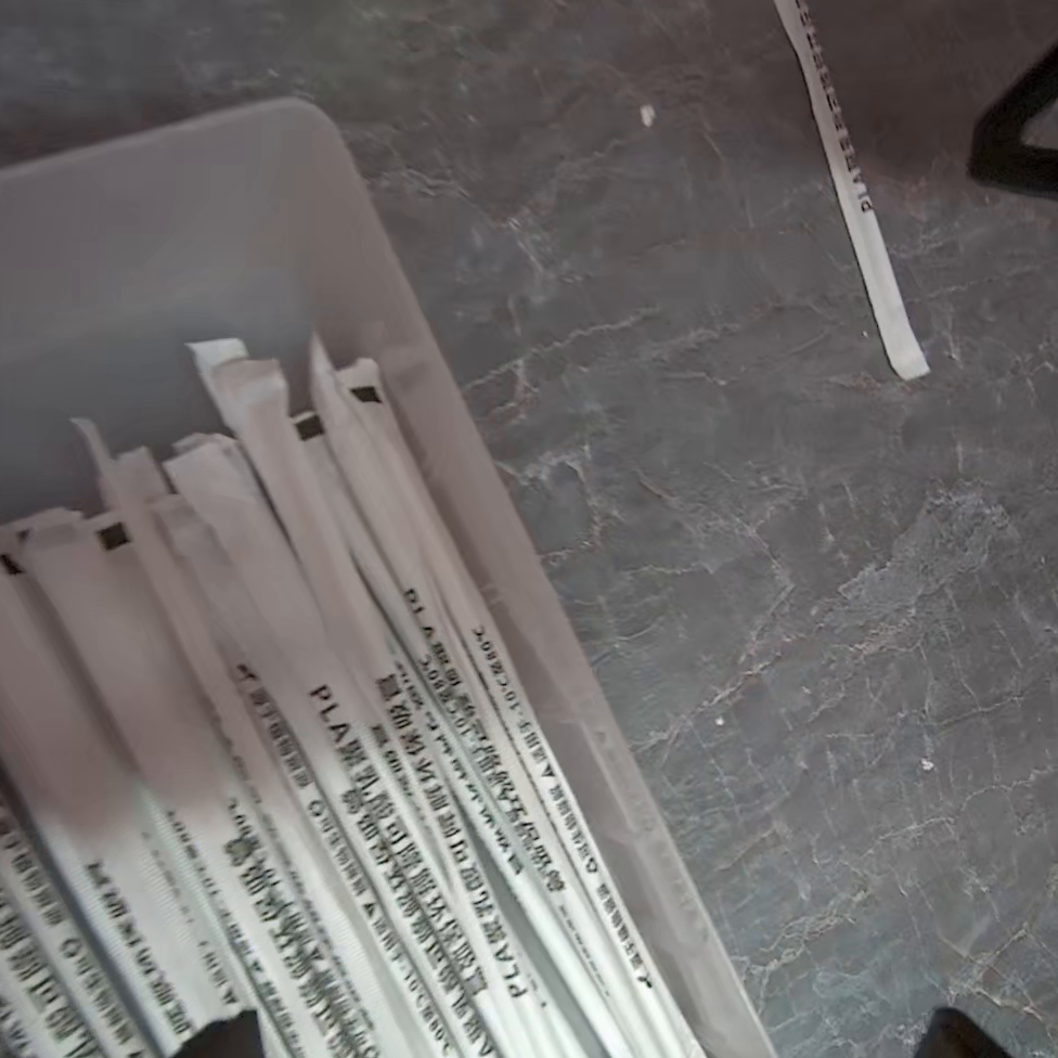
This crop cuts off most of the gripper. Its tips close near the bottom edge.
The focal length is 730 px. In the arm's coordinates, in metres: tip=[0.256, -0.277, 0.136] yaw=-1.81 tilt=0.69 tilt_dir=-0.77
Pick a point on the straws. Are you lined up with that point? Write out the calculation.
Straws: pixel (339, 838)
Going straight down, the gripper lands at: (420, 877)
Gap right in the image ≈ -0.021 m
Gap up in the image ≈ 0.010 m
Image right, in the arm's axes = (cos(yaw), sin(yaw)) = (cos(-1.81), sin(-1.81)) = (-0.237, -0.972)
Image up, in the arm's axes = (-sin(yaw), cos(yaw)) = (0.972, -0.237)
Move = gap right * image right + gap up * image up = -0.021 * (-0.237, -0.972) + 0.010 * (0.972, -0.237) = (0.015, 0.018) m
New position = tip + move = (0.256, -0.277) + (0.015, 0.018) = (0.271, -0.259) m
Distance to move = sqrt(0.015^2 + 0.018^2) = 0.023 m
Lined up (within 0.02 m)? 0.023 >= 0.02, so no
